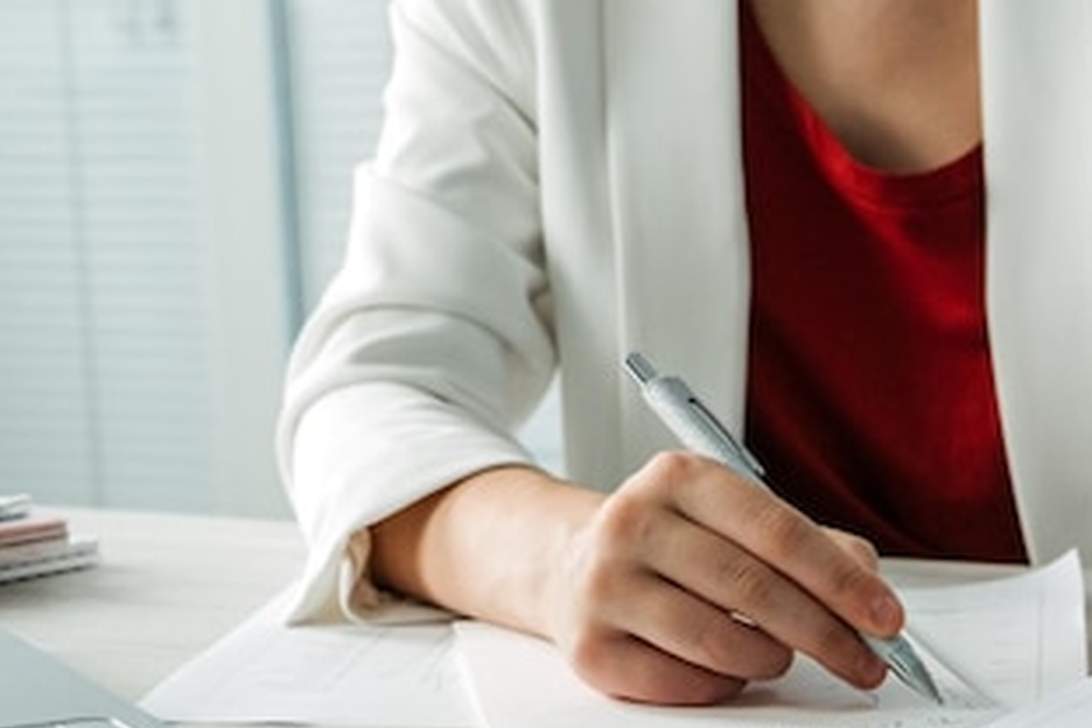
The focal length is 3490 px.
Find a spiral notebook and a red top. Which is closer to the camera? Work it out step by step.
Spiral notebook: pixel (778, 715), depth: about 109.1 cm
Red top: pixel (869, 334), depth: about 153.2 cm
Comparison: 109.1 < 153.2
Closer: spiral notebook
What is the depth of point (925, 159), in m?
1.515
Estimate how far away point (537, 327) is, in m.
1.524
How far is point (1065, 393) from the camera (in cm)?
148.7
